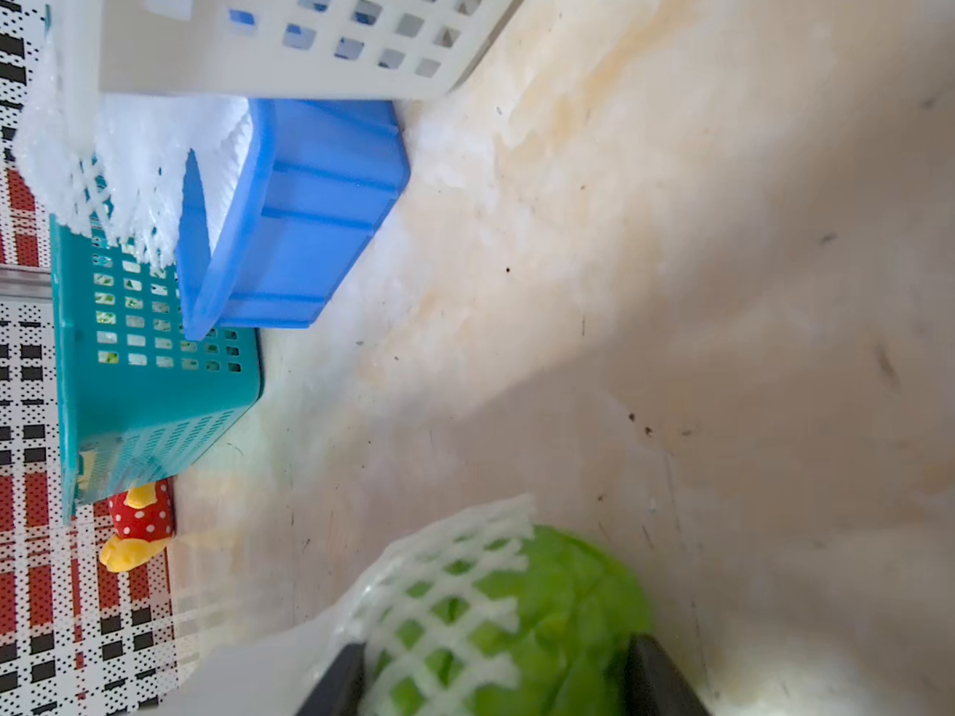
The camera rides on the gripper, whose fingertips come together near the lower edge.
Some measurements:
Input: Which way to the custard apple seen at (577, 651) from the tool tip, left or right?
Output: right
